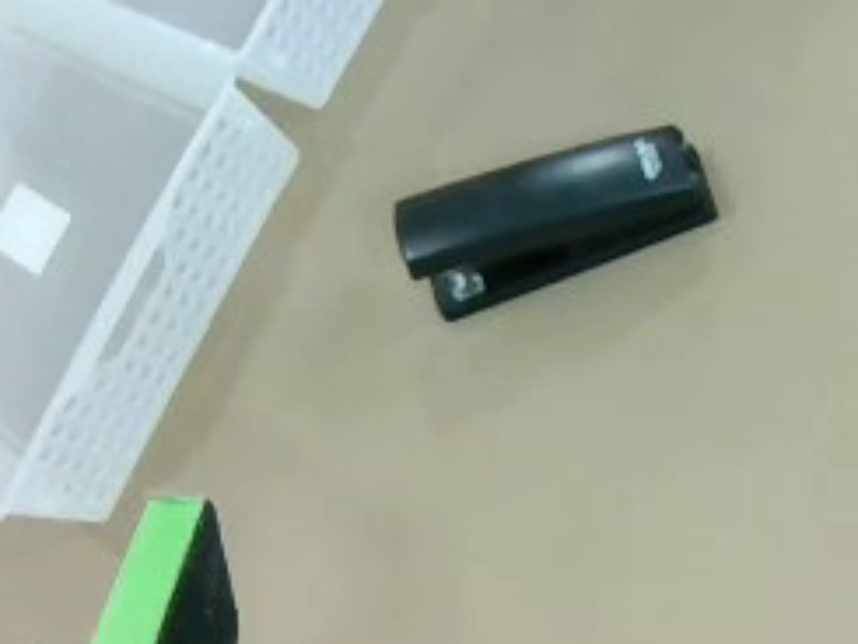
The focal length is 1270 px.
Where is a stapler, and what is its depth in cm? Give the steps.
Location: (555, 218)
Opposite edges: (406, 268), (702, 161)
Size in pixels = √((702 − 406)² + (268 − 161)²) = 315 px
Actual size ≈ 11.6 cm
Depth = focal length × actual size ÷ size in pixels = 1270 × 11.6 ÷ 315 = 46.8 cm
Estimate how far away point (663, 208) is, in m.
0.47
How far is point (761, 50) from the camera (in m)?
0.51
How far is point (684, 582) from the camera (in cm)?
43.7
